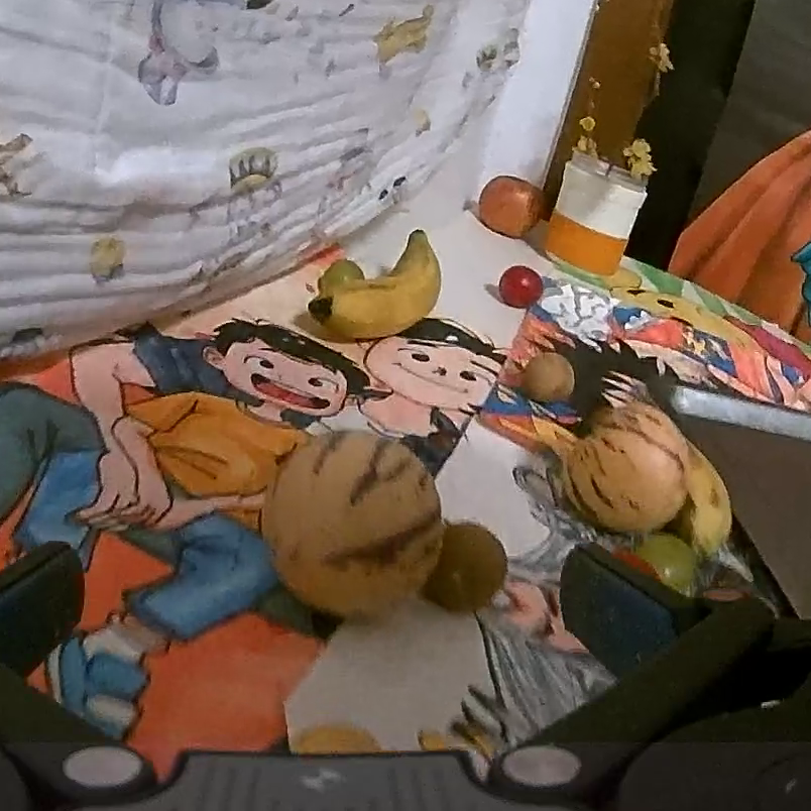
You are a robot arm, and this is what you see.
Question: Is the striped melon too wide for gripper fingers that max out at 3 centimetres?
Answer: Yes

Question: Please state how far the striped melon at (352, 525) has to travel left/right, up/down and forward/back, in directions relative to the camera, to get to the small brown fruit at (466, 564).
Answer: Right: 3.6 centimetres, down: 2.0 centimetres, forward: 3.1 centimetres

